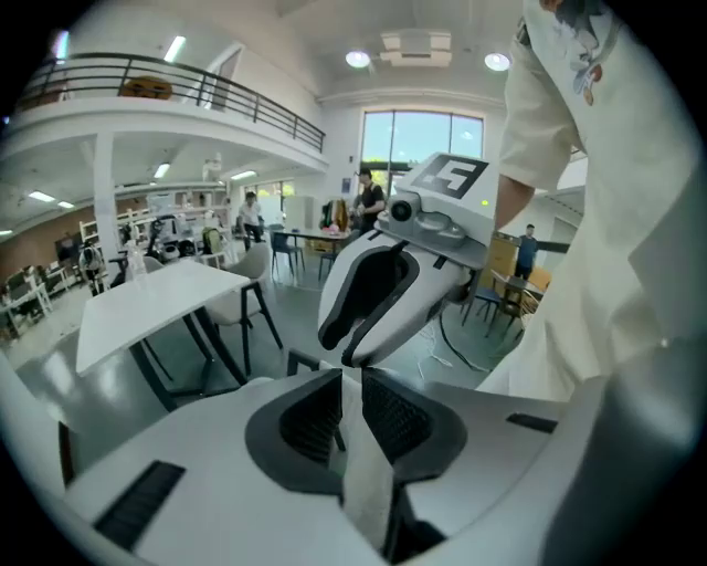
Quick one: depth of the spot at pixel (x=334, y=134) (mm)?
3904 mm.
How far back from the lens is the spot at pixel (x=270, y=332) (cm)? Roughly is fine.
143 cm.
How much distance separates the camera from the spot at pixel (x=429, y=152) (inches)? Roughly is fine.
141 in.
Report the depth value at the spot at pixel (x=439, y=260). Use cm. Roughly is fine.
12 cm.
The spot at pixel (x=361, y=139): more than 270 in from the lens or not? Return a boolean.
False
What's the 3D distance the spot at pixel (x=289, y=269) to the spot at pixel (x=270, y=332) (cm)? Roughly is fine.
167 cm.
